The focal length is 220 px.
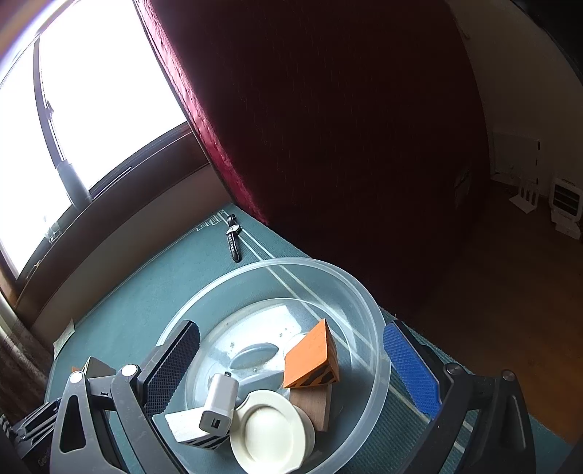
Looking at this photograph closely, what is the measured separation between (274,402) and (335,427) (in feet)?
0.162

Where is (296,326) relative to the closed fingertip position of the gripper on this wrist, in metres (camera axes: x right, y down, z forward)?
(0.002, 0.029, 0.077)

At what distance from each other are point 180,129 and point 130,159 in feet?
0.632

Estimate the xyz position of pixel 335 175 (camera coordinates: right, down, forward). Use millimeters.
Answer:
(91, -173, 454)

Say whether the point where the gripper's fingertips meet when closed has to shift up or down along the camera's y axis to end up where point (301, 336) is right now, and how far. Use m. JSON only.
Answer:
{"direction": "down", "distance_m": 0.036}

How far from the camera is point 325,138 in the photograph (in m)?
0.413

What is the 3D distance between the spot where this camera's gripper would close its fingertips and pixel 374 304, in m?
0.063

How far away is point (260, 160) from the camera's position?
381 mm

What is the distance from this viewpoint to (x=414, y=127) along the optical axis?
0.523m

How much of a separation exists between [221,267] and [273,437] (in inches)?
10.79

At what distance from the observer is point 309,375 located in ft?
0.397

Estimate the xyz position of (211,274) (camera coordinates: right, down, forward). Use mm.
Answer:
(-127, 28, 336)

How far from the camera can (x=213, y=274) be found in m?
0.335

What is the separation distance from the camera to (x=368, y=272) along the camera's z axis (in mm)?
599

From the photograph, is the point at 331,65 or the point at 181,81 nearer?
the point at 181,81

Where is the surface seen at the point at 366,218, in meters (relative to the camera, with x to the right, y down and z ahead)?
(0.181, -0.095, 0.532)

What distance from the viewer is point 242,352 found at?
0.203 meters

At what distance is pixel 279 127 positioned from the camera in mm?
368

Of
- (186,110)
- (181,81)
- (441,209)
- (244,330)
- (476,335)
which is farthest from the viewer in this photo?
(441,209)

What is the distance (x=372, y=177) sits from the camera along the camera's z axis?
500 millimetres

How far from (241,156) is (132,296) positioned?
0.375 m

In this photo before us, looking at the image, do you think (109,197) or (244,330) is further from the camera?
(109,197)

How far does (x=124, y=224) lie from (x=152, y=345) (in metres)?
0.435

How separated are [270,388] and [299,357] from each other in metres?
0.053

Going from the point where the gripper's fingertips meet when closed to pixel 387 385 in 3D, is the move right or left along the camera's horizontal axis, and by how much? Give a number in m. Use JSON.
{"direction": "right", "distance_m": 0.054}

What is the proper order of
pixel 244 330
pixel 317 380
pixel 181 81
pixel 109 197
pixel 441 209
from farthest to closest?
pixel 441 209, pixel 109 197, pixel 181 81, pixel 244 330, pixel 317 380
